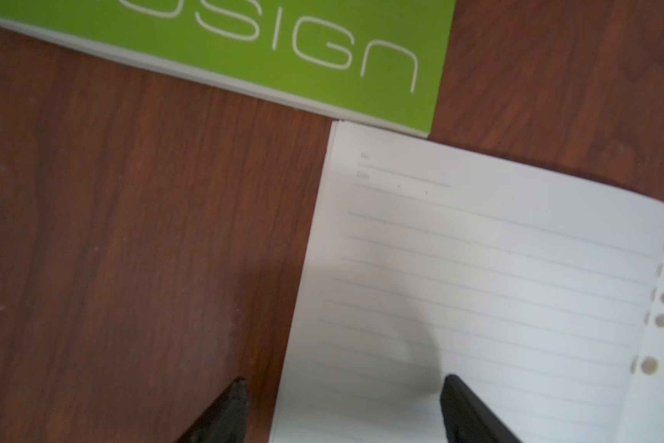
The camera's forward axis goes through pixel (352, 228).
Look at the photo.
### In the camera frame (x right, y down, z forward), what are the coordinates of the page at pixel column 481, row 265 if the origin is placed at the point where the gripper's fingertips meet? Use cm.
(5.4, -3.9, 1.0)

